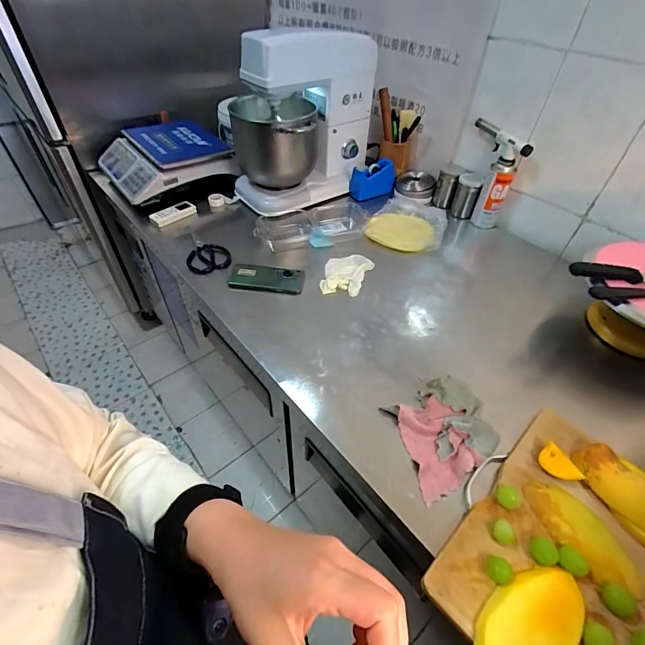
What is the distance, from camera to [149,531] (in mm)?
275

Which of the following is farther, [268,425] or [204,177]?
[268,425]

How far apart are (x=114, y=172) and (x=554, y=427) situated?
4.192 feet

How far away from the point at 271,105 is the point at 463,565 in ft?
3.305

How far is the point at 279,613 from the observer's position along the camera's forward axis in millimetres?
205

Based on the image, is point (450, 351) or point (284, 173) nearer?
point (450, 351)

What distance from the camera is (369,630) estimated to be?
191 mm

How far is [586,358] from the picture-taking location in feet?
2.535

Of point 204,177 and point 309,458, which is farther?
point 204,177

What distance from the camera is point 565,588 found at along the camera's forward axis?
0.420 metres

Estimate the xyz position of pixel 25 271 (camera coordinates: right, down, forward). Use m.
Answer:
(-1.573, -0.268, 1.928)

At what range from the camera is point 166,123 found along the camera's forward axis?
3.734 ft

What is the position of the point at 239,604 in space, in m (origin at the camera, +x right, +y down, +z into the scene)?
(-0.050, 0.169, 0.218)

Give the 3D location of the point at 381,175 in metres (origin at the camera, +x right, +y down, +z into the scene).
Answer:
(0.178, -0.448, 1.105)

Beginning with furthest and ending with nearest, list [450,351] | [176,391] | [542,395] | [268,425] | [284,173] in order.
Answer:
[176,391] → [268,425] → [284,173] → [542,395] → [450,351]

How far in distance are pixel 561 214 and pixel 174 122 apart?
44.39 inches

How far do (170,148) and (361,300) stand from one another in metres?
0.720

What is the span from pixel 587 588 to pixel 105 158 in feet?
4.749

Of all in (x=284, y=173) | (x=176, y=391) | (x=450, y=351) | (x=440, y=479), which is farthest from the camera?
(x=176, y=391)

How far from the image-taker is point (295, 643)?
0.201m

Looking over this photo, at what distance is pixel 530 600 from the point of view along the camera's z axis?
0.411 meters

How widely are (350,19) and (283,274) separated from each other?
831mm

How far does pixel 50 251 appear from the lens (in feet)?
6.647
